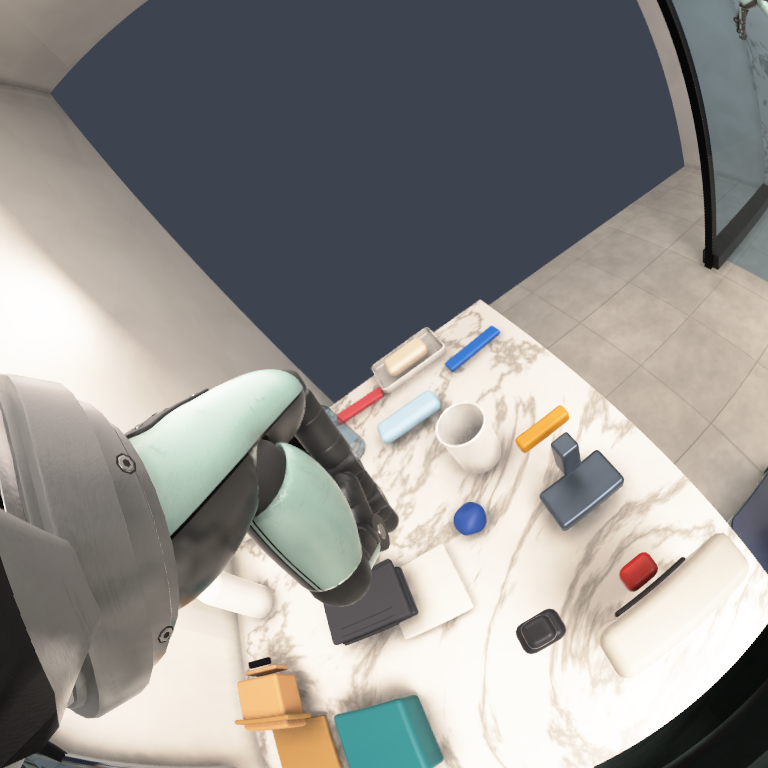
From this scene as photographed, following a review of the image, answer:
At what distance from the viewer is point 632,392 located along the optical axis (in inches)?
50.06

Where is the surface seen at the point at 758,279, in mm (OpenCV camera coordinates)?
(2102, -586, 1057)

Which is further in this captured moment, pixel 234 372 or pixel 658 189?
pixel 658 189

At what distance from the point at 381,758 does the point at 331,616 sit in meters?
0.224

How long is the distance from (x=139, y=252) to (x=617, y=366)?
2105mm

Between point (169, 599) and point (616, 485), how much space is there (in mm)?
440

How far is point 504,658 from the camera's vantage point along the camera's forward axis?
0.312 meters

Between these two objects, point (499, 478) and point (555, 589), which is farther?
point (499, 478)

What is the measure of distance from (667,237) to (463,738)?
264.9cm

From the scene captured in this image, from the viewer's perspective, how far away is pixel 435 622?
15.02 inches

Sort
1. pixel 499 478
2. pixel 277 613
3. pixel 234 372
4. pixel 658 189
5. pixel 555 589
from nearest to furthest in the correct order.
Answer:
pixel 555 589 < pixel 499 478 < pixel 277 613 < pixel 234 372 < pixel 658 189

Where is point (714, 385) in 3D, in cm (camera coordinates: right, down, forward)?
(143.9, 0.7, 102.5)

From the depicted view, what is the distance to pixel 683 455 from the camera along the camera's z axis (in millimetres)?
981

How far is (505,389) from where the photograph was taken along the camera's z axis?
577 mm

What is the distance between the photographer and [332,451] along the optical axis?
14.7 cm

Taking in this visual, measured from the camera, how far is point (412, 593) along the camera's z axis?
1.398ft

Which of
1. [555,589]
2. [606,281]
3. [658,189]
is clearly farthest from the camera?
[658,189]

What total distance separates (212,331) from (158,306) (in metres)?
0.299

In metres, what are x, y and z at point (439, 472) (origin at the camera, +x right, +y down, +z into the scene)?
(0.090, 0.143, 0.546)

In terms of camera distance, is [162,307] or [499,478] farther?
[162,307]

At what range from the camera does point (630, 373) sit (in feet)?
4.354

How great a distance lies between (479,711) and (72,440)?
1.590 ft

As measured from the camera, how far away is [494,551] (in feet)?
1.363
